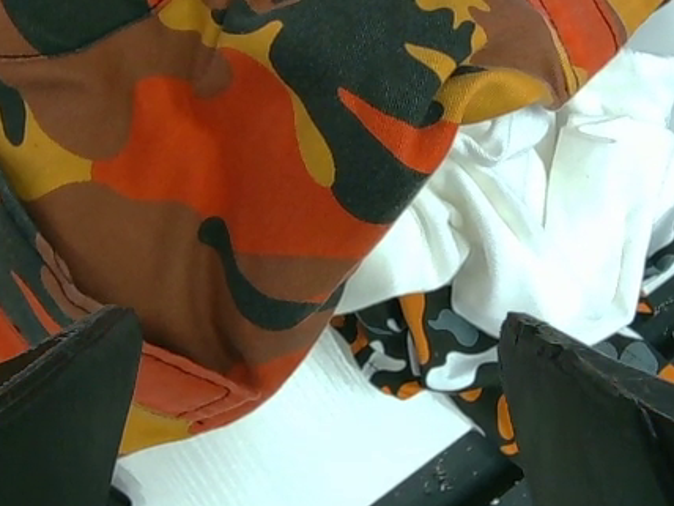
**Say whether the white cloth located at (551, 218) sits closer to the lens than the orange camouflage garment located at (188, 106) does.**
No.

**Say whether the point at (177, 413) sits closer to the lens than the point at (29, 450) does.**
No.

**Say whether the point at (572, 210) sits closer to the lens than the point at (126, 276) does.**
No.

